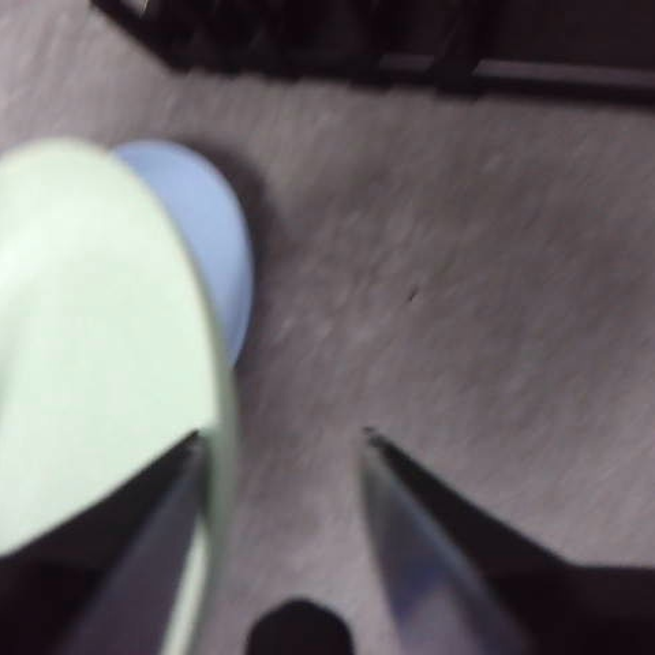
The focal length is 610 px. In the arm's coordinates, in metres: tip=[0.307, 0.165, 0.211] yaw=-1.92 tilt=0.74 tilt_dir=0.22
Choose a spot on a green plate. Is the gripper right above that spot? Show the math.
Green plate: at (55, 348)
Going straight down, the gripper lands at: (465, 463)
Gap right in the picture ≈ -0.087 m
Gap up in the picture ≈ 0.031 m
Picture right, in the arm's axes = (cos(yaw), sin(yaw)) = (cos(-1.92), sin(-1.92)) = (-0.342, -0.940)
Picture up, in the arm's axes = (-sin(yaw), cos(yaw)) = (0.940, -0.342)
Move = gap right * picture right + gap up * picture up = -0.087 * (-0.342, -0.940) + 0.031 * (0.940, -0.342) = (0.059, 0.071) m
New position = tip + move = (0.307, 0.165) + (0.059, 0.071) = (0.366, 0.236) m
Distance to move = sqrt(0.059^2 + 0.071^2) = 0.092 m
Lined up (within 0.02 m)? 0.092 >= 0.02, so no
